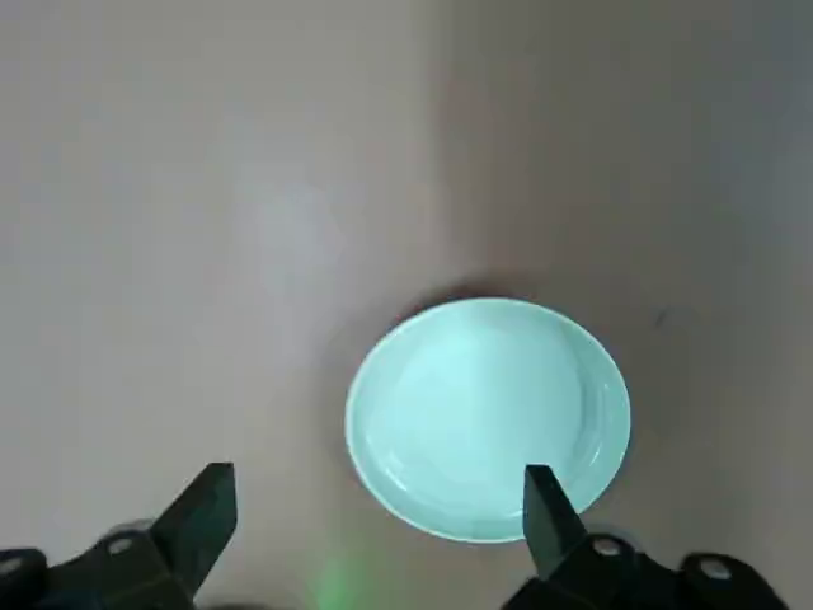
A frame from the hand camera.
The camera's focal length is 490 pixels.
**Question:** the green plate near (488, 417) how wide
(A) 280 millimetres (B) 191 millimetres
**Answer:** (B) 191 millimetres

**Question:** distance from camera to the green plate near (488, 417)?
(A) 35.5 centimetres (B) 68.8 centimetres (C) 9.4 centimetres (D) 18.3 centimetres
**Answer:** (A) 35.5 centimetres

